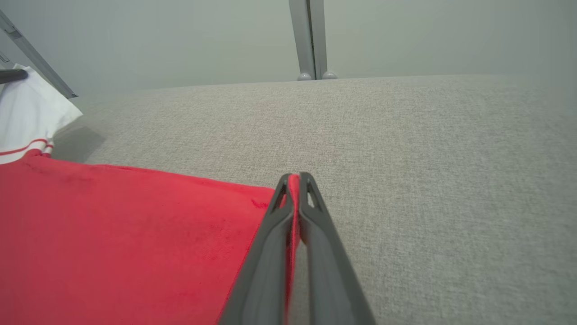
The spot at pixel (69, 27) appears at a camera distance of 26.1 inches.
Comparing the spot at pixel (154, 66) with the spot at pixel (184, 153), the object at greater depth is the spot at pixel (154, 66).
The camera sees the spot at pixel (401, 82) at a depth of 10.2 inches.
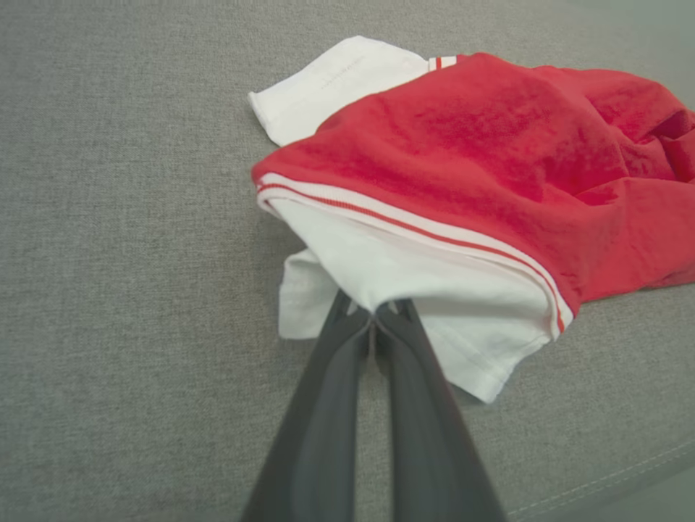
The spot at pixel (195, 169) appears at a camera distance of 6.9 inches.
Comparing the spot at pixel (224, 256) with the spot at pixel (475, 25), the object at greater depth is the spot at pixel (475, 25).
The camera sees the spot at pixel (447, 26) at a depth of 11.3 inches.
